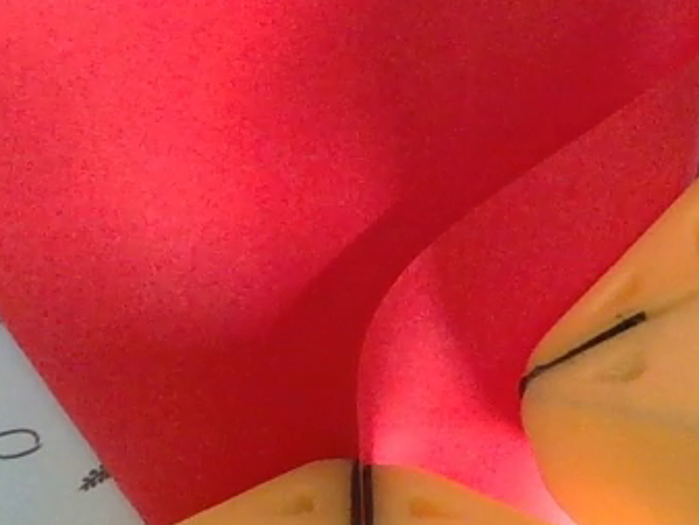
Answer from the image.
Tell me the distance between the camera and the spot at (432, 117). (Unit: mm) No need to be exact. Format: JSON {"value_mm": 94}
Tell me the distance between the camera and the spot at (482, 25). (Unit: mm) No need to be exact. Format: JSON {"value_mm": 94}
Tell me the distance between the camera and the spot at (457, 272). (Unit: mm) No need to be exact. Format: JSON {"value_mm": 95}
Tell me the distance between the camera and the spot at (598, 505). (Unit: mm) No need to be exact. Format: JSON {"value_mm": 80}
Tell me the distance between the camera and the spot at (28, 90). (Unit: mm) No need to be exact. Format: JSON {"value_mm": 75}
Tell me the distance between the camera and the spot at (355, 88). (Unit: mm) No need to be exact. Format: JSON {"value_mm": 89}
